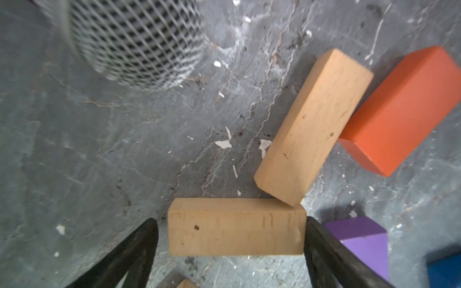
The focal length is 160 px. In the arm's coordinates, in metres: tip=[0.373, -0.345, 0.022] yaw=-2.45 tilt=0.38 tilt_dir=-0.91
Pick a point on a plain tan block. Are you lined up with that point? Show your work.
Plain tan block: at (237, 227)
Where the gripper would land: (228, 229)
Error right in the picture: about 0.004 m
Error up in the picture: about 0.005 m
Picture right, in the arm's axes = (cos(yaw), sin(yaw)) = (cos(-2.45), sin(-2.45)) = (-0.770, -0.638)
Picture up, in the arm's axes = (-sin(yaw), cos(yaw)) = (0.638, -0.770)
Move = error right * picture right + error up * picture up = 0.004 * (-0.770, -0.638) + 0.005 * (0.638, -0.770) = (0.000, -0.006) m
Goal = tip + move = (0.373, -0.345) + (0.000, -0.006) = (0.373, -0.351) m
Distance to move = sqrt(0.000^2 + (-0.006)^2) = 0.006 m
Lined up (within 0.02 m)? 0.006 < 0.02, so yes
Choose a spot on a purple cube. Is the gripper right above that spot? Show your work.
Purple cube: at (361, 239)
Where the gripper would land: (228, 229)
Error right in the picture: about 0.074 m
Error up in the picture: about -0.004 m
Picture right, in the arm's axes = (cos(yaw), sin(yaw)) = (cos(-2.45), sin(-2.45)) = (-0.770, -0.638)
Picture up, in the arm's axes = (-sin(yaw), cos(yaw)) = (0.638, -0.770)
Move = error right * picture right + error up * picture up = 0.074 * (-0.770, -0.638) + (-0.004) * (0.638, -0.770) = (-0.060, -0.044) m
Goal = tip + move = (0.373, -0.345) + (-0.060, -0.044) = (0.313, -0.389) m
Distance to move = sqrt((-0.060)^2 + (-0.044)^2) = 0.074 m
Lined up (within 0.02 m)? 0.074 >= 0.02, so no
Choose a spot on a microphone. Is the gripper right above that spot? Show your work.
Microphone: at (139, 42)
Where the gripper would land: (228, 229)
Error right in the picture: about -0.028 m
Error up in the picture: about 0.081 m
Picture right, in the arm's axes = (cos(yaw), sin(yaw)) = (cos(-2.45), sin(-2.45)) = (-0.770, -0.638)
Picture up, in the arm's axes = (-sin(yaw), cos(yaw)) = (0.638, -0.770)
Move = error right * picture right + error up * picture up = -0.028 * (-0.770, -0.638) + 0.081 * (0.638, -0.770) = (0.073, -0.045) m
Goal = tip + move = (0.373, -0.345) + (0.073, -0.045) = (0.446, -0.390) m
Distance to move = sqrt(0.073^2 + (-0.045)^2) = 0.086 m
Lined up (within 0.02 m)? 0.086 >= 0.02, so no
